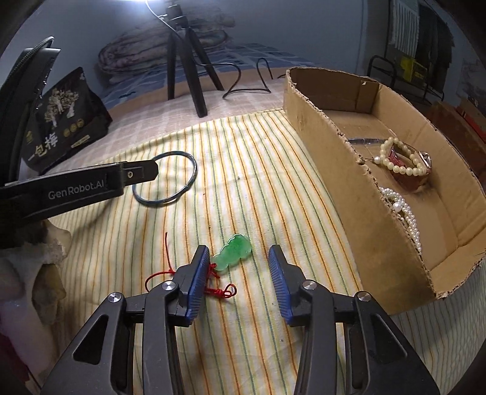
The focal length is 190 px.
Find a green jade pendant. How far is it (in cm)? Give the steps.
Location: (238, 247)
Edges: (226, 244), (237, 262)
Size in pixels = √((237 − 226)² + (262 − 244)²) = 21 px
Physical size ≈ 1.4 cm
Depth = focal length × physical size / size in pixels = 190 × 1.4 / 21 = 12.7 cm
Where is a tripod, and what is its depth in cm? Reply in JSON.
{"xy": [184, 49], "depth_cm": 20.2}
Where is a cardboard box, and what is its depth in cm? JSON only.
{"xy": [328, 106], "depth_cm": 22.0}
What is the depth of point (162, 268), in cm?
12.0
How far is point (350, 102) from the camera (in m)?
0.214
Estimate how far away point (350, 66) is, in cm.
128.1
